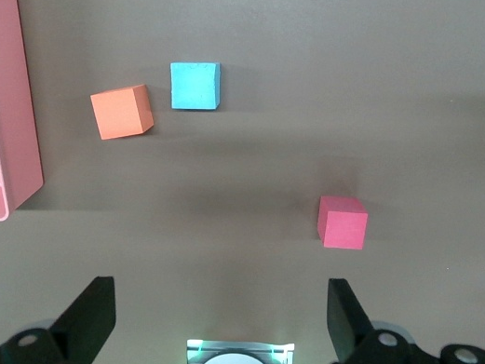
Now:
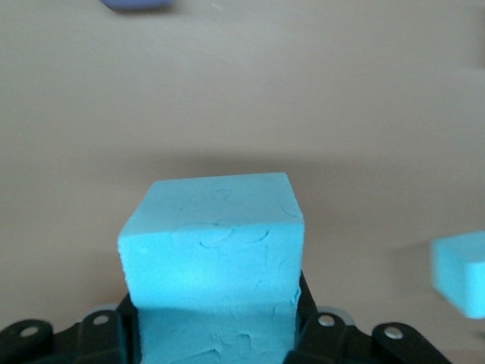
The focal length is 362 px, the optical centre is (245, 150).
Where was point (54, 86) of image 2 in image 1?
[304, 43]
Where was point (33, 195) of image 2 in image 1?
[286, 119]
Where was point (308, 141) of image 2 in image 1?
[474, 73]
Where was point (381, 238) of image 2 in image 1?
out of view
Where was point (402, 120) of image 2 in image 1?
out of view
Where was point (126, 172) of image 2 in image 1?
[348, 100]
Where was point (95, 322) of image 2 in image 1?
on the gripper
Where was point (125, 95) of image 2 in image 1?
[350, 47]
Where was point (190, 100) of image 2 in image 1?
[394, 48]
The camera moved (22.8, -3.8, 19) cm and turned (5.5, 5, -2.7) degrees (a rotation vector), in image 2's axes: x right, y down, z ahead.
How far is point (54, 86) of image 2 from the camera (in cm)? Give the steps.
In image 1: (304, 43)
Lens distortion: small
Without the rotation = (304, 43) rotated by (-5.5, -5, 2.7) degrees = (275, 83)
Shift in x = 275 − 54 = 221 px
Pixels from centre = 275 − 245 = 30 px
Depth = (focal length × move right − pixels from centre × move ahead) / shift = (362 × 22.8 − 30 × 19) / 221 = (8253.6 − 570) / 221 = 7683.6 / 221 = 34.8 cm
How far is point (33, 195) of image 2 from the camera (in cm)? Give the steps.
In image 1: (286, 119)
Lens distortion: small
Without the rotation = (286, 119) rotated by (-5.5, -5, 2.7) degrees = (255, 155)
Shift in x = 255 − 33 = 222 px
Pixels from centre = 255 − 245 = 10 px
Depth = (focal length × move right − pixels from centre × move ahead) / shift = (362 × 22.8 − 10 × 19) / 222 = (8253.6 − 190) / 222 = 8063.6 / 222 = 36.3 cm
